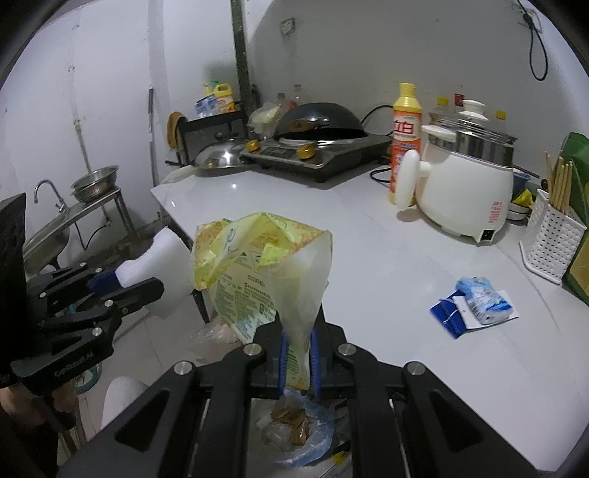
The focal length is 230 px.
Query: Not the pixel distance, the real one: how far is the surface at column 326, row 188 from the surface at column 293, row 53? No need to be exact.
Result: 80 cm
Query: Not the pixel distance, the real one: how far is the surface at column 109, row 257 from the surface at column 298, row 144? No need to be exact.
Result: 159 cm
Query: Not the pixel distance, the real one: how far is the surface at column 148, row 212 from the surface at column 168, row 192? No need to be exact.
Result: 100 cm
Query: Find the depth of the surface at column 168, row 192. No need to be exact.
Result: 63 cm
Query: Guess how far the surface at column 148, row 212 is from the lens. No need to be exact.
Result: 137 cm
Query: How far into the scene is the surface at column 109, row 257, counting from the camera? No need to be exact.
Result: 124 cm
